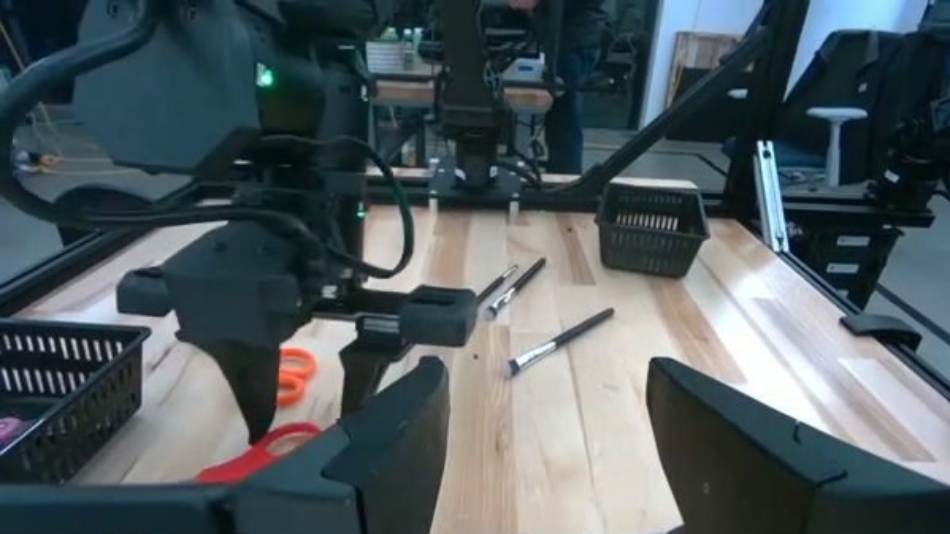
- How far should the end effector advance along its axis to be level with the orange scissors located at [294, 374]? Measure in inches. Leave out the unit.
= 8.7
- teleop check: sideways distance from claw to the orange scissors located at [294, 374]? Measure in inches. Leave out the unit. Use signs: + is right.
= -6.4
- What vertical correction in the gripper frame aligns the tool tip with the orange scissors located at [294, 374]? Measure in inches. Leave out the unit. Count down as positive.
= 4.9
